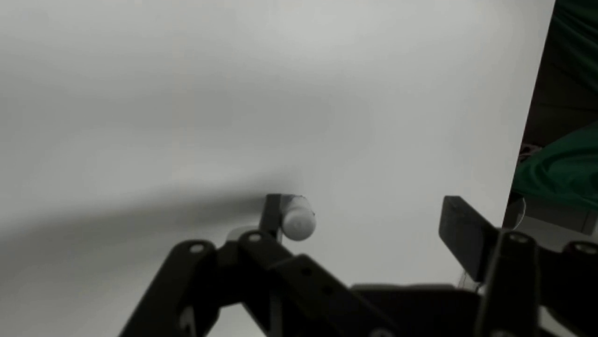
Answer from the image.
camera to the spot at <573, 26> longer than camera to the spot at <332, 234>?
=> yes
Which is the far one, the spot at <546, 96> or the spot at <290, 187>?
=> spot at <546, 96>
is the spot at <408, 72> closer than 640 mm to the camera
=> yes
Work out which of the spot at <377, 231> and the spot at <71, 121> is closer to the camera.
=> spot at <71, 121>
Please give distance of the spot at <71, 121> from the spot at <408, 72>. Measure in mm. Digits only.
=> 286
